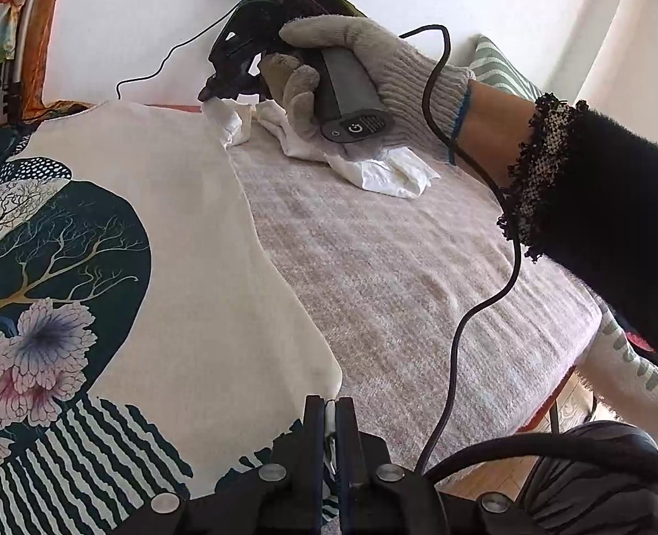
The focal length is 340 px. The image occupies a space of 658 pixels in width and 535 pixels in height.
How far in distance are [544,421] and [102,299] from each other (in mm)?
980

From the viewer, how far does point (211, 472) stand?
116 millimetres

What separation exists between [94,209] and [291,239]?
160 mm

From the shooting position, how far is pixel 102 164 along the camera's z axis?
0.28 metres

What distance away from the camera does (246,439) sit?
13.4cm

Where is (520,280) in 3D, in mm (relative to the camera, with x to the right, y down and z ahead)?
(245, 10, 391)

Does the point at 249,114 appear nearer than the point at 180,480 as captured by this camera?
No

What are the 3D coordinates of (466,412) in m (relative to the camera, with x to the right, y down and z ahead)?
(0.089, 0.090, 0.193)

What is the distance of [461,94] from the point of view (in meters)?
0.16

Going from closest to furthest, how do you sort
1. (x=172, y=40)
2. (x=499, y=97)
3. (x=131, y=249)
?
1. (x=499, y=97)
2. (x=131, y=249)
3. (x=172, y=40)

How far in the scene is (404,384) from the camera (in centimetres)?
19.4

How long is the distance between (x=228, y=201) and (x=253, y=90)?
0.12 meters

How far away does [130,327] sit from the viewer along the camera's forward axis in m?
0.15

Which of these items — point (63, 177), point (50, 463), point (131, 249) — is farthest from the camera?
point (63, 177)

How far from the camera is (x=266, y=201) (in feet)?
1.01

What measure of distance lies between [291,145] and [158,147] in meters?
0.16

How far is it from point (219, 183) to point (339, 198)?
0.420 feet

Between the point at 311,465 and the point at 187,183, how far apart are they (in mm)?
280

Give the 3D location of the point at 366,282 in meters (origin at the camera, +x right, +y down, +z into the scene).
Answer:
(0.028, 0.011, 0.258)

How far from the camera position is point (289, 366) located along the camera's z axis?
0.562ft

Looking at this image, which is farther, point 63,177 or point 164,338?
point 63,177

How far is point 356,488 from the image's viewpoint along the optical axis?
7.0 cm
